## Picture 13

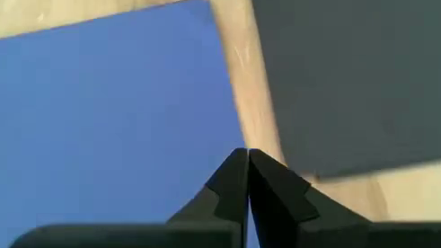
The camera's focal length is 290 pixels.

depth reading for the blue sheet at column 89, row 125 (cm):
16.9
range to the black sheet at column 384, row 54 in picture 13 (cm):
17.9
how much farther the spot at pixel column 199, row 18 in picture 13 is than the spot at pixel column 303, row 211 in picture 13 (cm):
12.5
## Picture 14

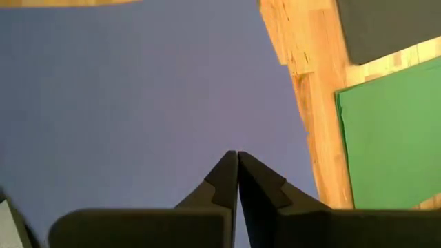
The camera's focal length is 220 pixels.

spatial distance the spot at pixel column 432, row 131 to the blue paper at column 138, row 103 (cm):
50.0
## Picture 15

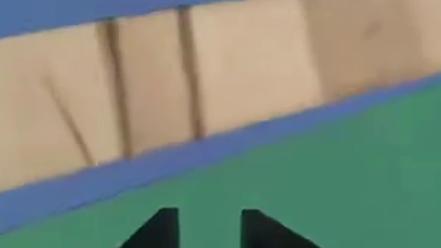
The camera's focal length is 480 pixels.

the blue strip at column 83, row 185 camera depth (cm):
20.2
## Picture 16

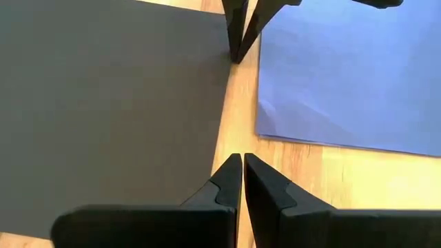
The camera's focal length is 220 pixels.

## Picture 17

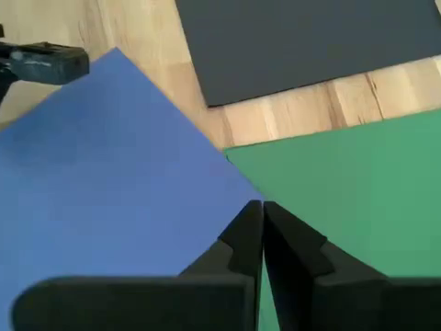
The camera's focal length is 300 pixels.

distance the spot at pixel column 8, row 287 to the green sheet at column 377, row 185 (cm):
35.6
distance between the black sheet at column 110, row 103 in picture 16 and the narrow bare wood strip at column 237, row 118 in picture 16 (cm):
11.5
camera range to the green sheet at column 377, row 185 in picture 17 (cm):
29.8
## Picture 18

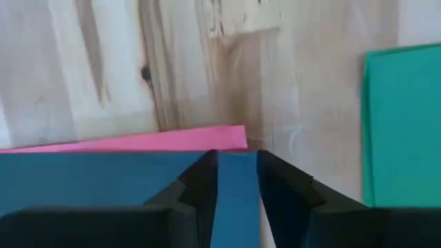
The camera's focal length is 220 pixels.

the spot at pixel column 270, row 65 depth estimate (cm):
11.9
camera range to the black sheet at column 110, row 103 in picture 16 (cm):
20.0
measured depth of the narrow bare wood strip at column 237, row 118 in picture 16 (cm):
20.3
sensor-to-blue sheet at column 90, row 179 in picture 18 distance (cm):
13.4
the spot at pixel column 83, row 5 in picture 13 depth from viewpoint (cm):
19.2
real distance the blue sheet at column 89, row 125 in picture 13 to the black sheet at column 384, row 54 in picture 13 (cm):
18.5
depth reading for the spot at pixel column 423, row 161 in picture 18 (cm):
11.7
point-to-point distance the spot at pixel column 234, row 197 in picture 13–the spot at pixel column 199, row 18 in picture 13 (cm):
14.8
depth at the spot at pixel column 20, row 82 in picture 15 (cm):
20.6
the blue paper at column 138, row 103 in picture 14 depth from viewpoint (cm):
23.8
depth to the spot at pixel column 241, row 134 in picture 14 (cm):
27.8
